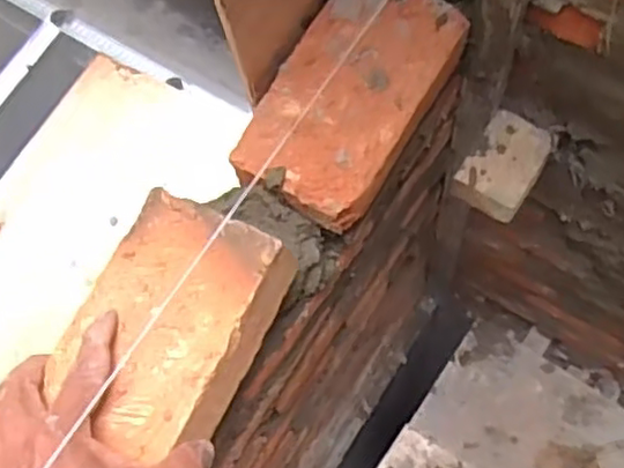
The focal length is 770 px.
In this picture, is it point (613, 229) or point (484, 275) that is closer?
point (613, 229)

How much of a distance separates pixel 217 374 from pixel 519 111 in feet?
1.235

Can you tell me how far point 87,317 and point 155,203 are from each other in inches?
3.14

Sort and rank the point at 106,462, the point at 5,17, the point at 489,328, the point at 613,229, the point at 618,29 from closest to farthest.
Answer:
the point at 106,462, the point at 618,29, the point at 613,229, the point at 489,328, the point at 5,17

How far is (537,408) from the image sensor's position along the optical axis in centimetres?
115.9

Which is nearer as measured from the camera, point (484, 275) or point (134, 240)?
point (134, 240)

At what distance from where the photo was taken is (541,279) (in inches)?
38.70

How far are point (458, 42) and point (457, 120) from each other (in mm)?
157

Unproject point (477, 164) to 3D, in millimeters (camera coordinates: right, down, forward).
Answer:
(145, -60, 665)

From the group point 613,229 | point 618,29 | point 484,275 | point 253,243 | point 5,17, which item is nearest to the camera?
point 253,243

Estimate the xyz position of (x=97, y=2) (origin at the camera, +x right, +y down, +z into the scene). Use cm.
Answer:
(-36.9, -39.9, 138.6)

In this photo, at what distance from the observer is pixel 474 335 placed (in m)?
1.201

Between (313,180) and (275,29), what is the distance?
0.109 m

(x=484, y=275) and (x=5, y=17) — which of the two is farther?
(x=5, y=17)

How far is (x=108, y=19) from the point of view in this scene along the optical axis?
1.383 metres

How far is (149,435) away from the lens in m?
0.435

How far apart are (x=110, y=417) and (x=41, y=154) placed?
890mm

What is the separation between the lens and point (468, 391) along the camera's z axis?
1.178 m

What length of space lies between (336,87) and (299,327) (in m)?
0.183

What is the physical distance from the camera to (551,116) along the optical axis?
652mm

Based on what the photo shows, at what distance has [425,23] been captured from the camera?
562mm

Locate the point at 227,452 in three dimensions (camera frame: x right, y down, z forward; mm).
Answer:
(-68, 177, 618)

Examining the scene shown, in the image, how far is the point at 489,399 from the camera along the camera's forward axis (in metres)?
1.175
